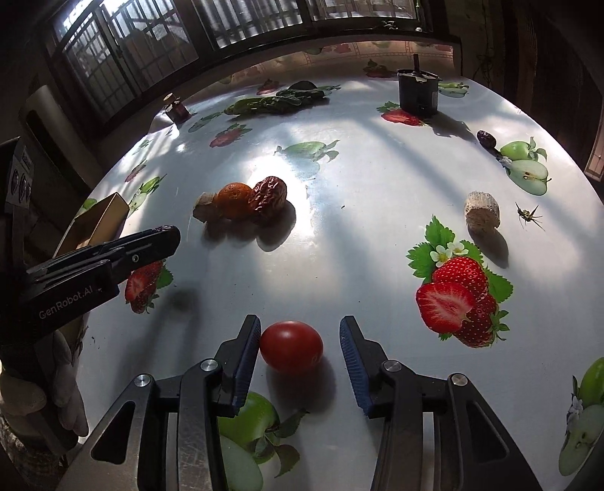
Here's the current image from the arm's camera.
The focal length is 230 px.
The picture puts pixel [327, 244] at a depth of 6.4 inches.
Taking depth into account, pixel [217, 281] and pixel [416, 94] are 12.8 inches apart.
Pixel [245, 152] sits 10.6 inches from the camera.
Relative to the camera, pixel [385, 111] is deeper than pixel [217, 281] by 3.5 inches.
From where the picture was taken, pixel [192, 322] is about 6.1 inches away.
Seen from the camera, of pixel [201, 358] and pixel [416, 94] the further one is pixel [416, 94].
